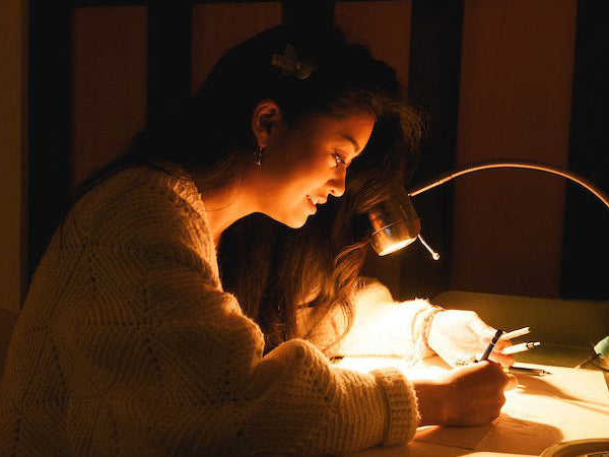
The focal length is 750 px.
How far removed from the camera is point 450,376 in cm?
114

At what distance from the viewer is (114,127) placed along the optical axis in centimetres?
242

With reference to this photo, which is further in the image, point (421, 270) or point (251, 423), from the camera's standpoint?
point (421, 270)

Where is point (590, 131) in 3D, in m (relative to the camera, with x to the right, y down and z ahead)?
(0.76, -0.26, 2.00)

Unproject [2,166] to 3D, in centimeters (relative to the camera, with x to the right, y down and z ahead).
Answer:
(-101, -21, 247)

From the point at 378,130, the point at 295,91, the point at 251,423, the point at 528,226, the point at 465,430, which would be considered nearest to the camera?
the point at 251,423

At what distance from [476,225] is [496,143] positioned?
0.24m

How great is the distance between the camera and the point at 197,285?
38.6 inches

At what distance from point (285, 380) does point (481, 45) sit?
1441 millimetres

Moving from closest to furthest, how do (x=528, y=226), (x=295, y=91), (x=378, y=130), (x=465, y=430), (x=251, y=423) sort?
(x=251, y=423), (x=465, y=430), (x=295, y=91), (x=378, y=130), (x=528, y=226)

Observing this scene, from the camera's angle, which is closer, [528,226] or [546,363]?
[546,363]

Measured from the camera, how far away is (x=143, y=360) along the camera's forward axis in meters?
0.93

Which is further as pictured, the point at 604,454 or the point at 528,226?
the point at 528,226

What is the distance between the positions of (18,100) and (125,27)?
1.42ft

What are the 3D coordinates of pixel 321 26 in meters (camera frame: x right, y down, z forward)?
(0.03, -0.36, 1.35)

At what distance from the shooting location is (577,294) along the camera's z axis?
2042mm

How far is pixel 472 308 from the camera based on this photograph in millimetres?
1752

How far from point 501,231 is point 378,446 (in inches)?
47.8

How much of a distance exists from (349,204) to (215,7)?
3.17 ft

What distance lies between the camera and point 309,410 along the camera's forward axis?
952mm

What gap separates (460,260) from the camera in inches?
84.7

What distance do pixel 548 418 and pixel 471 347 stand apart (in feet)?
1.07

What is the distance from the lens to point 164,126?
4.30 feet
